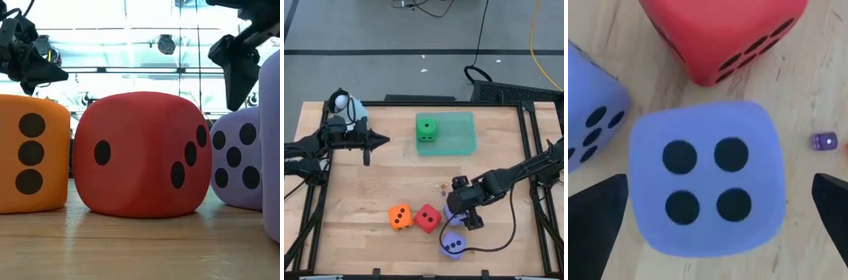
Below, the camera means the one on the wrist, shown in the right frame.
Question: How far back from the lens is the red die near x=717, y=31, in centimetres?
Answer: Approx. 12.8 centimetres.

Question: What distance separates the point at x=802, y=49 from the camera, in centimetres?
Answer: Approx. 20.5 centimetres.

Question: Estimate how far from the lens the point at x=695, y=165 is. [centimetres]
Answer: Approx. 12.4 centimetres.

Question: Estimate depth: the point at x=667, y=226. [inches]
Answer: Approx. 4.9 inches.

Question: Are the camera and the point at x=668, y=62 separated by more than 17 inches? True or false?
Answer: False.

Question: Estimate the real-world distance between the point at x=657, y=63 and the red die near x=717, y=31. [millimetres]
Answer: Approx. 88 millimetres.

